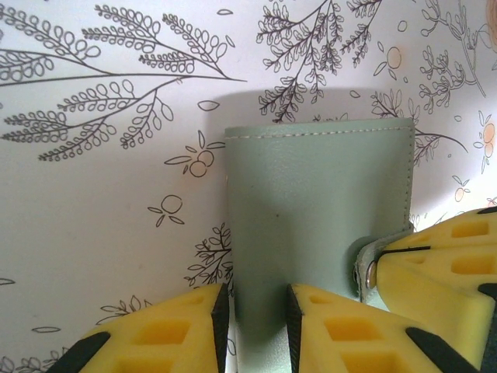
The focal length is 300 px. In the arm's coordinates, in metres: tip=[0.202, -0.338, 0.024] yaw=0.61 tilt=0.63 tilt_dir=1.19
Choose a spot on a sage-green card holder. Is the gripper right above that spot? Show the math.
Sage-green card holder: pixel (318, 189)
Where the gripper would land: (257, 297)
Error right in the picture ~ 0.018 m
Error up in the picture ~ 0.033 m
Picture right, in the arm's axes = (cos(yaw), sin(yaw)) = (cos(0.61), sin(0.61)) = (0.820, 0.573)
Picture up, in the arm's axes = (-sin(yaw), cos(yaw)) = (-0.573, 0.820)
Move = error right * picture right + error up * picture up = 0.018 * (0.820, 0.573) + 0.033 * (-0.573, 0.820) = (-0.004, 0.037) m
Goal = tip + move = (0.202, -0.338) + (-0.004, 0.037) = (0.198, -0.301) m
Length of the move = sqrt((-0.004)**2 + 0.037**2) = 0.037 m
Lined up (within 0.02 m)? 0.037 >= 0.02, so no
